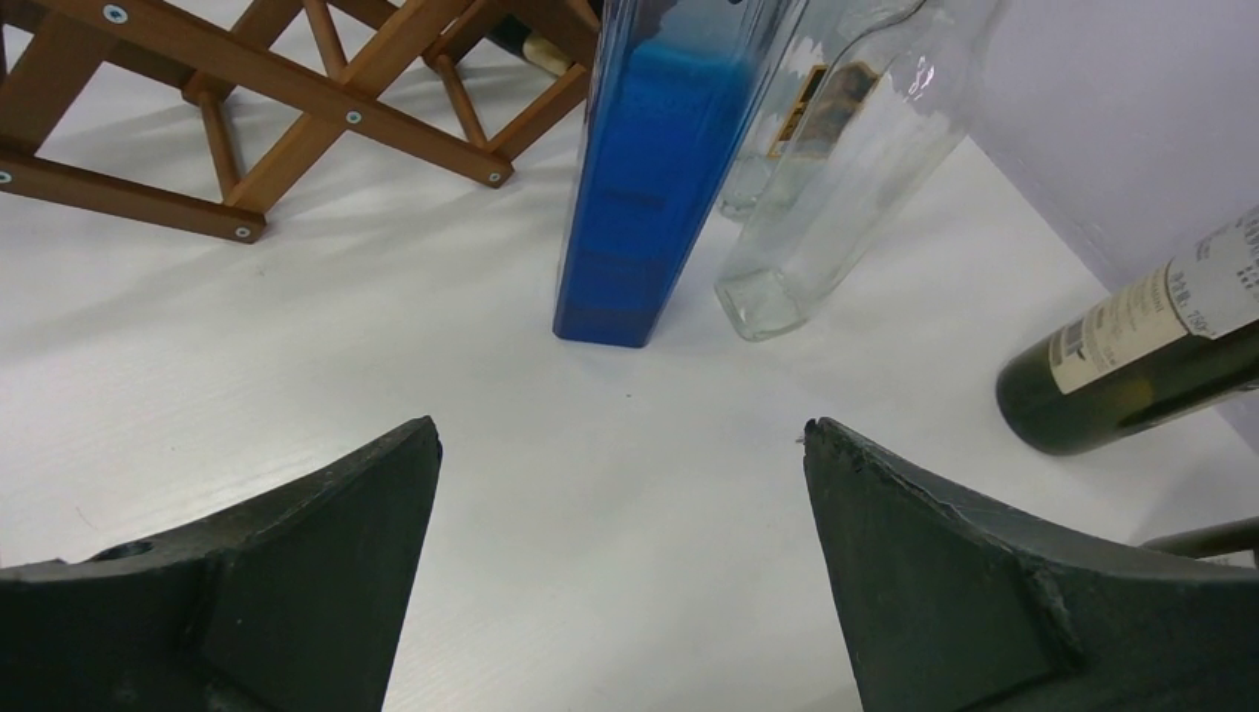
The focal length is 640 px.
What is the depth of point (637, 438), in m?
0.37
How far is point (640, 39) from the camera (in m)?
0.21
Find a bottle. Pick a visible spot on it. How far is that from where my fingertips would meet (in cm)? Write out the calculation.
Where the fingertips would meet: at (619, 430), depth ≈ 15.0 cm
Bottle: at (1155, 355), depth ≈ 32.4 cm
Ahead = object depth - fingertip depth = 32.4 - 15.0 = 17.4 cm
Right of the fingertips ≈ 27.2 cm
Down from the fingertips ≈ -1.8 cm
Distance = sqrt(ahead^2 + right^2 + down^2) = sqrt(17.4^2 + 27.2^2 + (-1.8)^2) = 32.3 cm
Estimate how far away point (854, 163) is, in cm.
28.3
